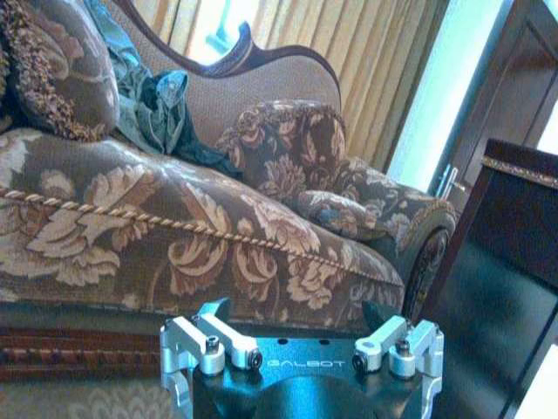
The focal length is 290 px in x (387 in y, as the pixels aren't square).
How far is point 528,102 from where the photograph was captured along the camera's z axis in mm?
2396

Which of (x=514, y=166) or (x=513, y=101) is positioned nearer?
(x=514, y=166)

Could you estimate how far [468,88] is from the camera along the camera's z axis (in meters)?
2.260

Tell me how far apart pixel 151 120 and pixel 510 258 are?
105.0 cm

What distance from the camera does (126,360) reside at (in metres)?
0.700

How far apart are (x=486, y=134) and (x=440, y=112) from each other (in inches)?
15.79

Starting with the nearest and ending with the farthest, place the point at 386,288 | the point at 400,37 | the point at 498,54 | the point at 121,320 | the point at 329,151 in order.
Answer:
the point at 121,320 → the point at 386,288 → the point at 329,151 → the point at 498,54 → the point at 400,37

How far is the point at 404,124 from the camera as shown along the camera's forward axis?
119.85 inches

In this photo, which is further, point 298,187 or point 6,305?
point 298,187

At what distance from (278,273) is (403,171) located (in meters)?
2.418

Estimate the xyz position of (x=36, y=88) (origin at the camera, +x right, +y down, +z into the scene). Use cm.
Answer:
(-44.9, -17.0, 51.3)

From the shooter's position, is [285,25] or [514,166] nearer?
[514,166]

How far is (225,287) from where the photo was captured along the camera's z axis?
693mm

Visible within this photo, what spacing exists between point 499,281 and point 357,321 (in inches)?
19.38

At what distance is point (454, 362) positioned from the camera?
23.97 inches

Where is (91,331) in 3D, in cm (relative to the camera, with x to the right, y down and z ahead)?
(-44.1, 20.4, 65.0)

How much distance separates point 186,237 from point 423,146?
260.7 cm

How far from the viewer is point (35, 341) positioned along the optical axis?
591mm

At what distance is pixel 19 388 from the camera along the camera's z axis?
659 mm

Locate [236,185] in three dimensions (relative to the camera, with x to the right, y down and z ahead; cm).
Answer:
(-16.9, -7.5, 103.0)

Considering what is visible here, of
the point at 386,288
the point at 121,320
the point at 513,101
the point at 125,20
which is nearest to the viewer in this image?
the point at 121,320

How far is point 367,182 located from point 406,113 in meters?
1.991

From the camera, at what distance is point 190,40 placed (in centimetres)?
187.6
